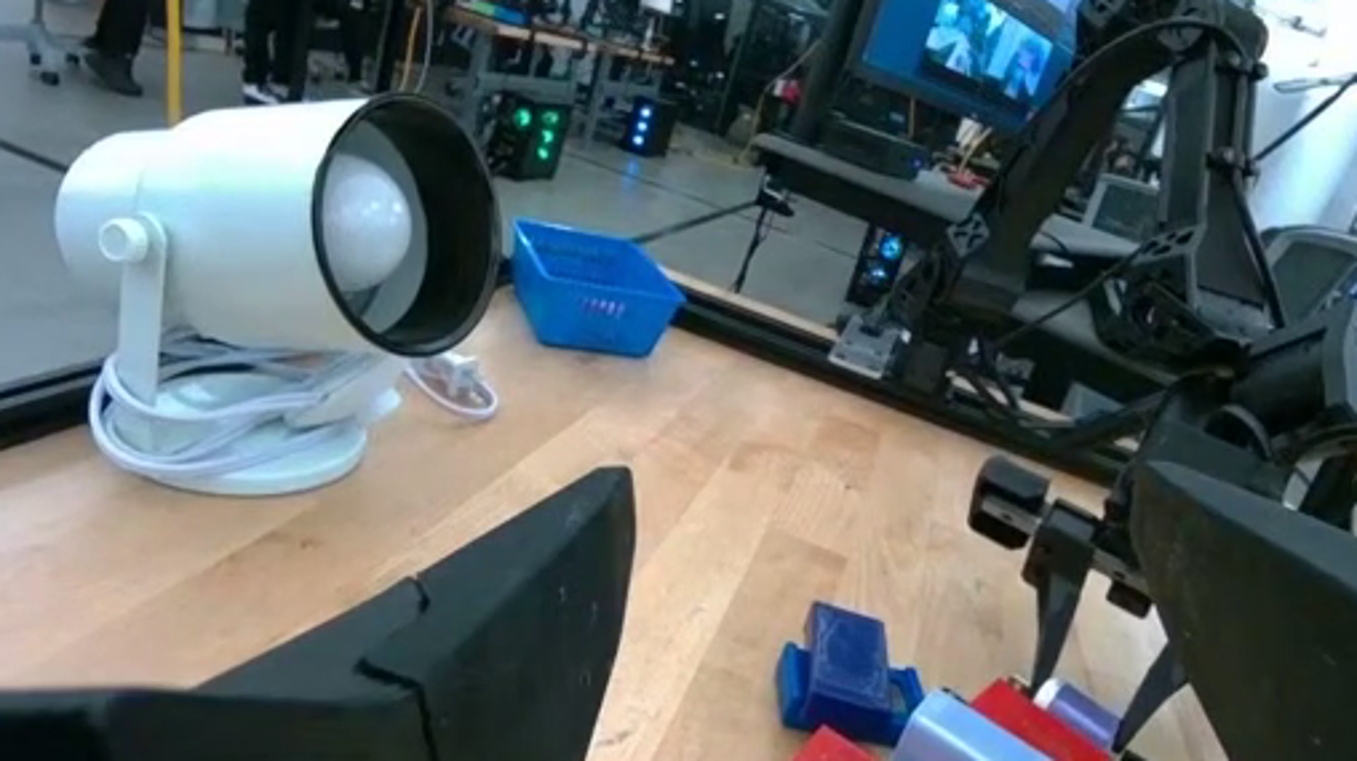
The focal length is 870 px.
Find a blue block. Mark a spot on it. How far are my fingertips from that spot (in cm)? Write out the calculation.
Where the fingertips would meet: pixel (880, 495), depth ≈ 11.0 cm
Blue block: pixel (842, 692), depth ≈ 33.6 cm
Forward = object depth - fingertip depth = 33.6 - 11.0 = 22.6 cm
Right of the fingertips ≈ 0.7 cm
Down from the fingertips ≈ 11.7 cm
Distance = √(forward² + right² + down²) = √(22.6² + 0.7² + 11.7²) = 25.5 cm
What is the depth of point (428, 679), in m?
0.060
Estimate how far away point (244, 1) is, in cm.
344.1
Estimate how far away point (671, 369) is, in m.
0.677
